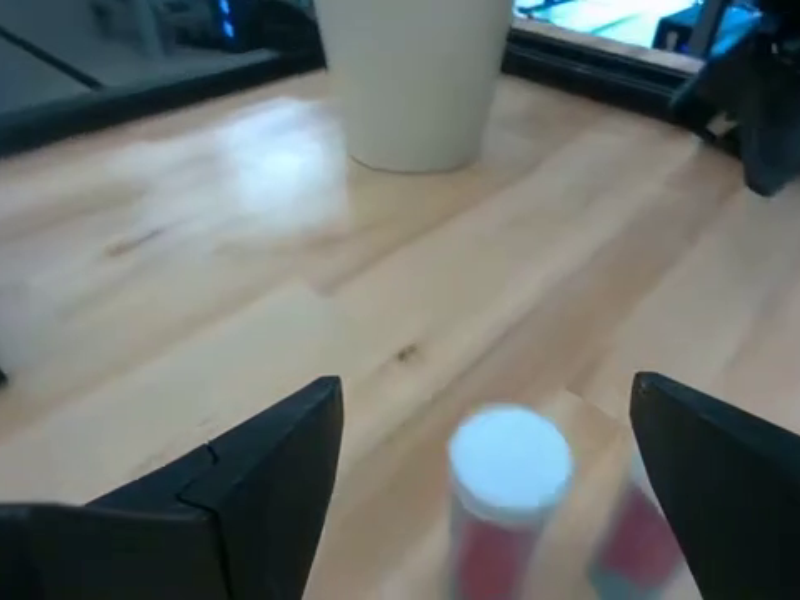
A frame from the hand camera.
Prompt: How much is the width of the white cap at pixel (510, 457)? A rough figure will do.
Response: The breadth of the white cap at pixel (510, 457) is about 27 mm.

